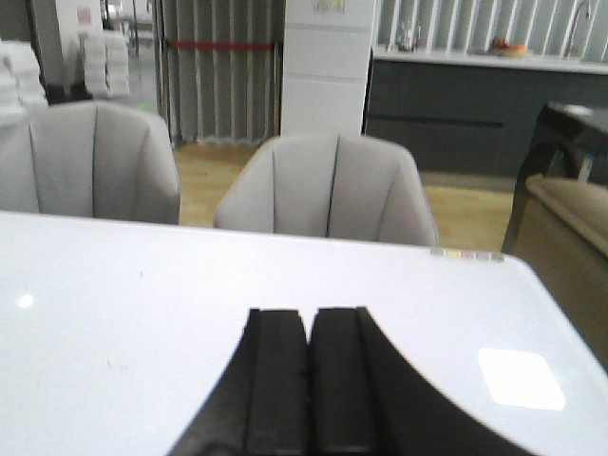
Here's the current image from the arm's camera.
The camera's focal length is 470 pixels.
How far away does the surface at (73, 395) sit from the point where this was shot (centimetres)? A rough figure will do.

~53cm

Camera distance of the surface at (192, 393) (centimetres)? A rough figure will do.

~54cm

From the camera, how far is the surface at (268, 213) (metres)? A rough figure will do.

~1.06m

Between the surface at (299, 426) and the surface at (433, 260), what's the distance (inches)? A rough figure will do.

~32in

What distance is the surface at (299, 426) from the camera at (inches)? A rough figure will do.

~3in

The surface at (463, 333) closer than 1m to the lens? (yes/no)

yes

